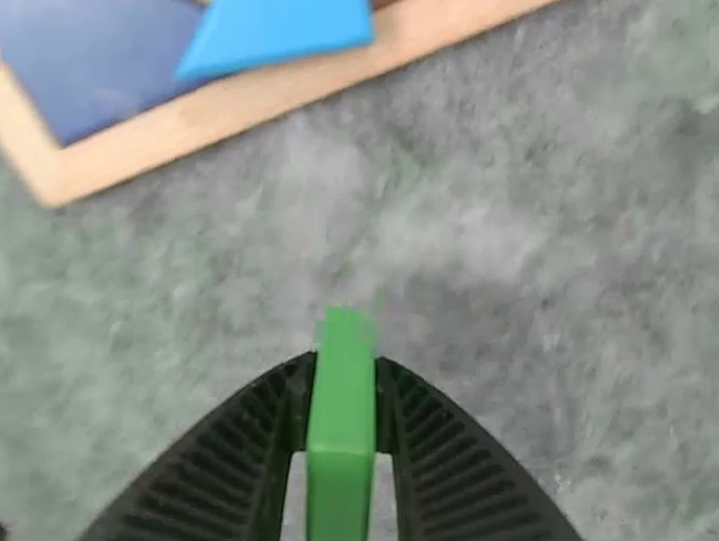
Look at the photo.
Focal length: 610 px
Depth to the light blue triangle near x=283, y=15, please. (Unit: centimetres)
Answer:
Close to 9.9 cm.
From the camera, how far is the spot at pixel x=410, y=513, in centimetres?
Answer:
Approximately 8.7 cm.
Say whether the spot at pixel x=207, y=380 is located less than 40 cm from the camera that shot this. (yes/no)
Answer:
Yes.
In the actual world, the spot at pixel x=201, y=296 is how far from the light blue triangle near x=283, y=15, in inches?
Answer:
approx 2.7 in
